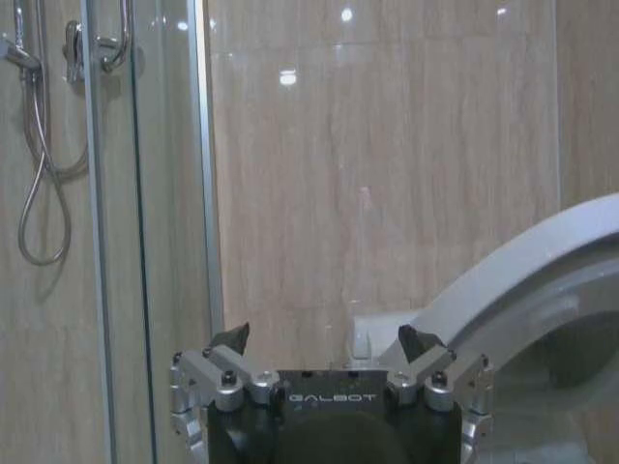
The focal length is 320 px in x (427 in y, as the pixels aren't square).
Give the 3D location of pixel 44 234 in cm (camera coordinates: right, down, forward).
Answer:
(-76.1, 0.0, 89.5)

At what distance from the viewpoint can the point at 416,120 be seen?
37.38 inches

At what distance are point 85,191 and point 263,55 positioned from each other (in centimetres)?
59.8

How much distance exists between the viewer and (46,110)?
0.91 metres

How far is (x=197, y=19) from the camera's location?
2.856 feet

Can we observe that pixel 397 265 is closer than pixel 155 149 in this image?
No

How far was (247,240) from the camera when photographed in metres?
0.91

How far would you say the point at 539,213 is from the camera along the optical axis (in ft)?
3.05

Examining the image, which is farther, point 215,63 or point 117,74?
point 215,63

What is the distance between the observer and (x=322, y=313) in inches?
35.87

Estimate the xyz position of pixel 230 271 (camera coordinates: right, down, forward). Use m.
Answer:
(-0.230, 0.079, 0.906)

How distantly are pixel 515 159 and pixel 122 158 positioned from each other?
1.05 m

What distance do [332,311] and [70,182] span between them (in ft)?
2.66

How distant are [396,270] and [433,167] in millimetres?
264

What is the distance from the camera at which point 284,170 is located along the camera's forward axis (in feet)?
3.04

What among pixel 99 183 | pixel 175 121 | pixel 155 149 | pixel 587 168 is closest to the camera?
pixel 99 183

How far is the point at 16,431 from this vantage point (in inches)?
33.79

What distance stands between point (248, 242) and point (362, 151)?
0.40 metres

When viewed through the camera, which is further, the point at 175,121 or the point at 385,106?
the point at 385,106

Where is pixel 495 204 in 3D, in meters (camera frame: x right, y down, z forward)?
(0.574, -0.070, 0.954)

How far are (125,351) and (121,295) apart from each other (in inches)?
2.47

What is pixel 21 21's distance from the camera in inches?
33.84

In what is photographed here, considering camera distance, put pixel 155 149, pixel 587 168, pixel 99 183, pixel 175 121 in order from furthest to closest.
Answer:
pixel 587 168 > pixel 175 121 > pixel 155 149 > pixel 99 183
